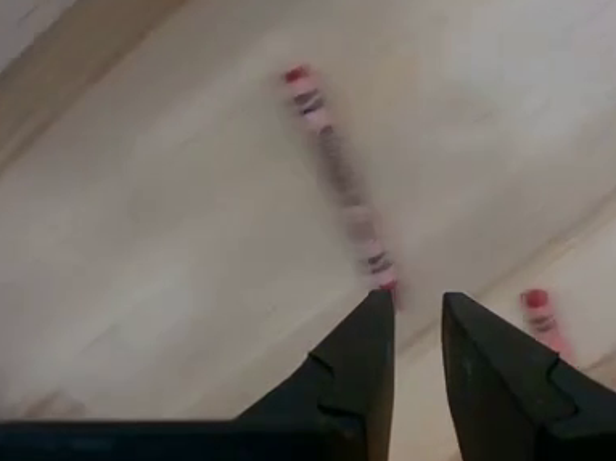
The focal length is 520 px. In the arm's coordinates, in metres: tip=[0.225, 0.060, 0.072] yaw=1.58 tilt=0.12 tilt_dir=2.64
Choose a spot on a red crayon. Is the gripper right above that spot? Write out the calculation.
Red crayon: pixel (340, 177)
Spot straight below the gripper: (389, 221)
Gap right in the image ≈ -0.018 m
Gap up in the image ≈ 0.016 m
Image right, in the arm's axes = (cos(yaw), sin(yaw)) = (cos(1.58), sin(1.58)) = (-0.009, 1.000)
Image up, in the arm's axes = (-sin(yaw), cos(yaw)) = (-1.000, -0.009)
Move = gap right · image right + gap up · image up = -0.018 · (-0.009, 1.000) + 0.016 · (-1.000, -0.009) = (-0.016, -0.018) m
New position = tip + move = (0.225, 0.060) + (-0.016, -0.018) = (0.209, 0.042) m
Length of the move = √((-0.016)² + (-0.018)²) = 0.024 m
Lined up (within 0.02 m)? 0.024 ≥ 0.02, so no
